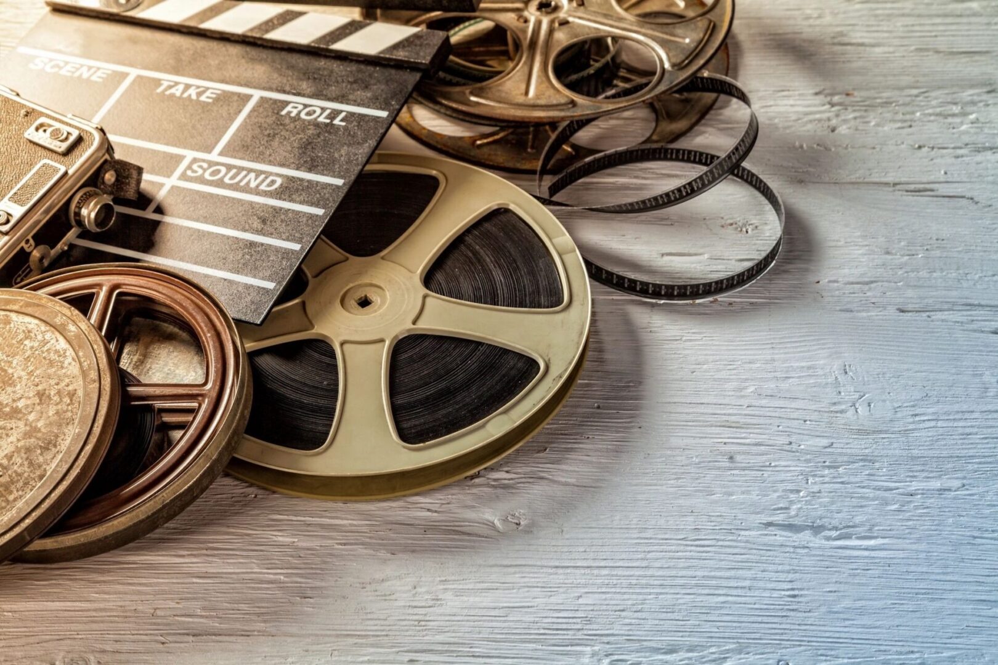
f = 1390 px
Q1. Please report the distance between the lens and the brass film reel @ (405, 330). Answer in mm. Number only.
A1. 644

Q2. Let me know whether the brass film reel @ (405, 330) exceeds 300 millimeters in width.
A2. Nope.

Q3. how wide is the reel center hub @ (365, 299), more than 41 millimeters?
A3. Yep.

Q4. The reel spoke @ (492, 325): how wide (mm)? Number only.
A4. 17

